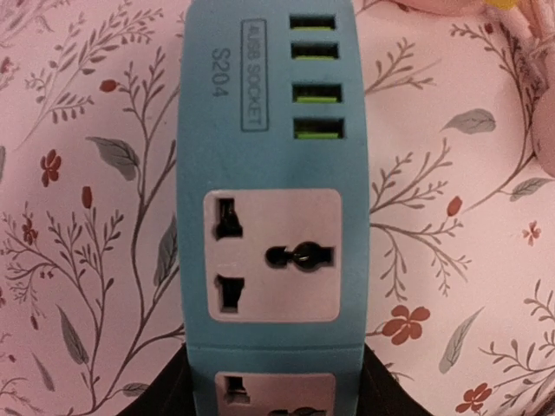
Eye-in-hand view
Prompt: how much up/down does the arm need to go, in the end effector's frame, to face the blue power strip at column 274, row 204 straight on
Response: 58 millimeters up

